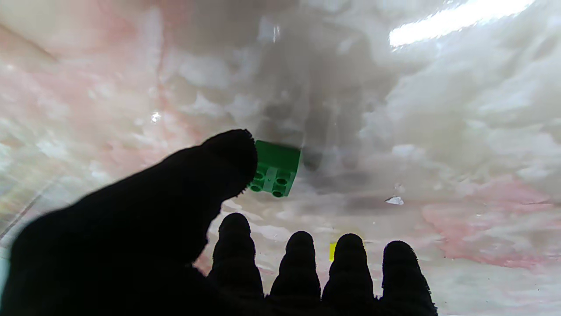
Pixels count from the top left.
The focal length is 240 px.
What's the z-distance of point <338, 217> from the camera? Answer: 22.7 cm.
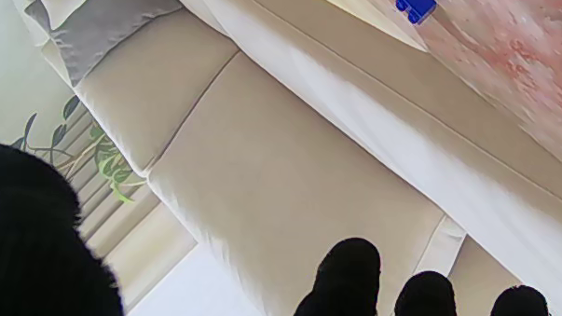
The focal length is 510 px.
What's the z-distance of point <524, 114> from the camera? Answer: 45.1 cm.
